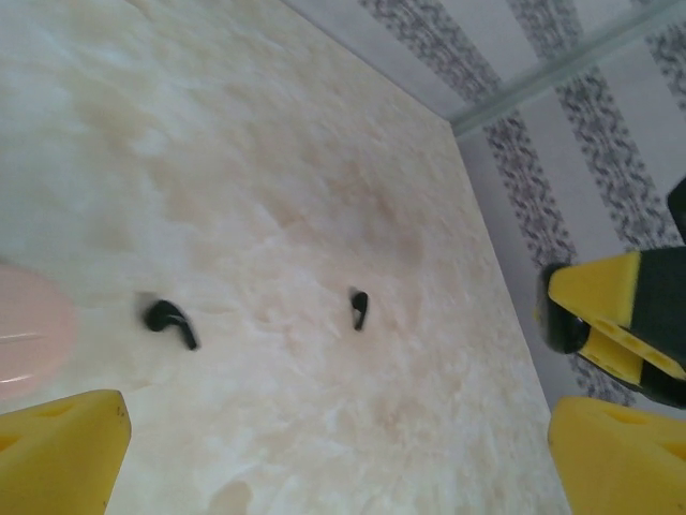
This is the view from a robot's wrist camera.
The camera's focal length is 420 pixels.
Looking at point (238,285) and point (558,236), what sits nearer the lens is point (238,285).
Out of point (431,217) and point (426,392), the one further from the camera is point (431,217).
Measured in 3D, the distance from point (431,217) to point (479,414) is 24.0 cm.
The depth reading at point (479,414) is 45.1 cm.
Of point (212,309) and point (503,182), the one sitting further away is point (503,182).
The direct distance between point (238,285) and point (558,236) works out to 63.1 cm.
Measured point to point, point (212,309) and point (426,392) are 22.9 cm apart.
